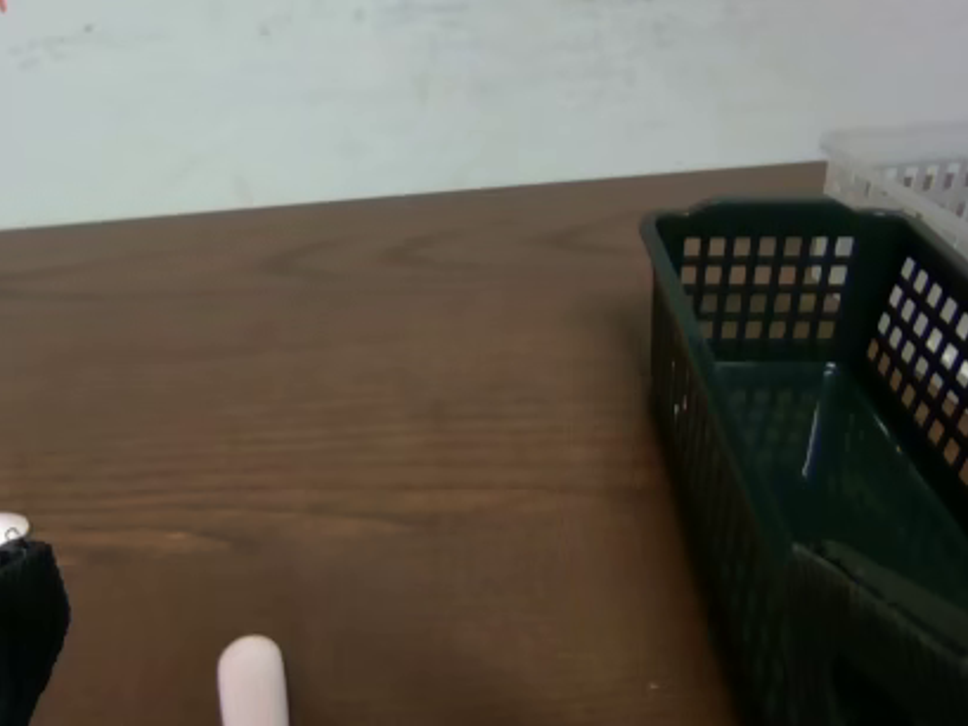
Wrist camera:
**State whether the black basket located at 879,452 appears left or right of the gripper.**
Confirmed: right.

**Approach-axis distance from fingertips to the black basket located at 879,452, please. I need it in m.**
That'd be 0.209 metres.

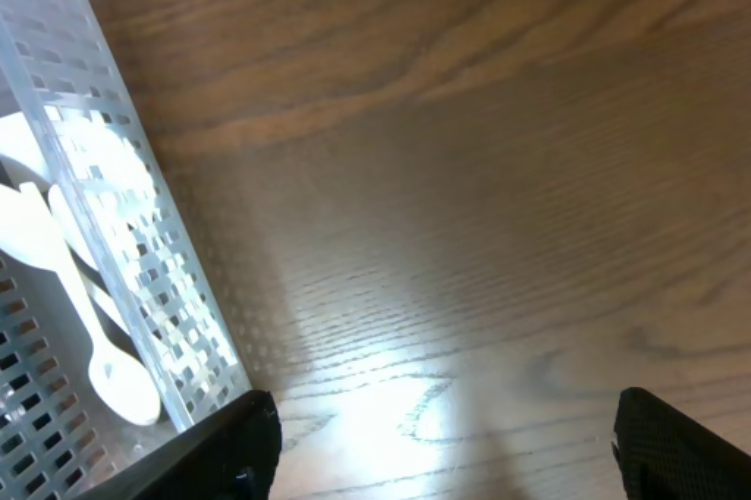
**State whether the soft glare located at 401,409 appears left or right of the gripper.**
Confirmed: left.

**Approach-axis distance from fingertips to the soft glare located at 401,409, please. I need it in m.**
That'd be 0.184 metres.

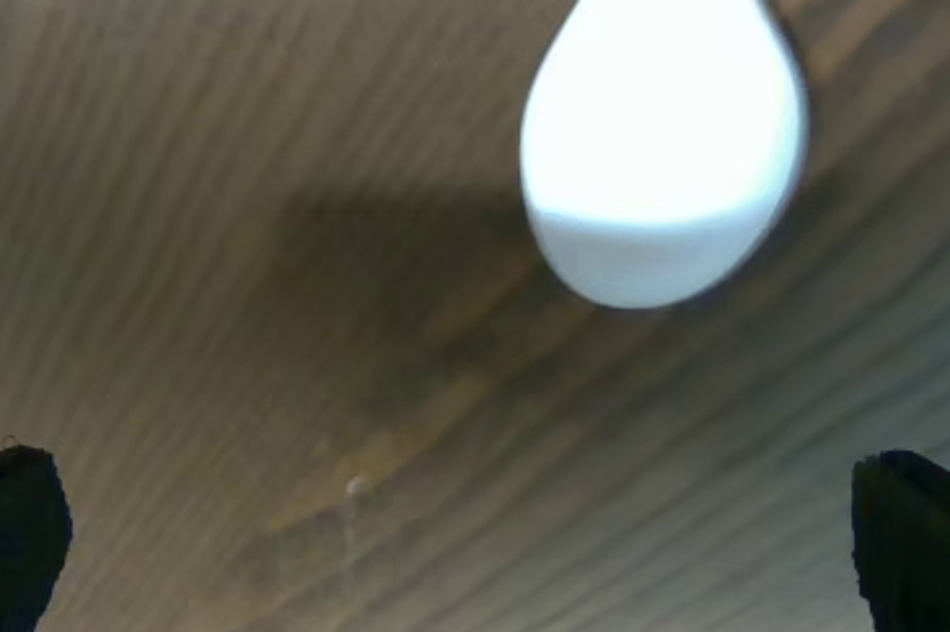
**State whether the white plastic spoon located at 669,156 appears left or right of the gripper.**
Confirmed: right.

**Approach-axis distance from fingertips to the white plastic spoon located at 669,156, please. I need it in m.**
That'd be 0.033 metres.

